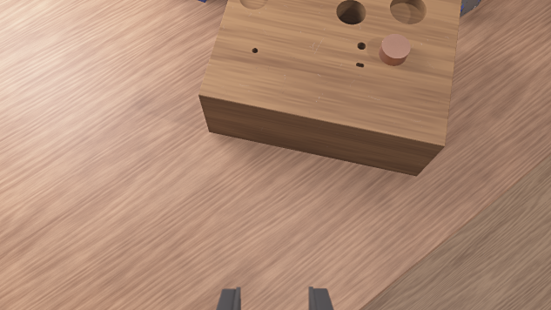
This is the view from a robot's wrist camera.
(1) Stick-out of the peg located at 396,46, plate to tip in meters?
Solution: 0.012m
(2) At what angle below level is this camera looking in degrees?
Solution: 68°
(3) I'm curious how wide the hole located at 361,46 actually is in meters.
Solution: 0.008m
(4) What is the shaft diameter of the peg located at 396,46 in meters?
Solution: 0.026m
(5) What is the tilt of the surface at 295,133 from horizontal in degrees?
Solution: 90°
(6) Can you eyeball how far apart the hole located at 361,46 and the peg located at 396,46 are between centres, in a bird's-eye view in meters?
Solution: 0.029m
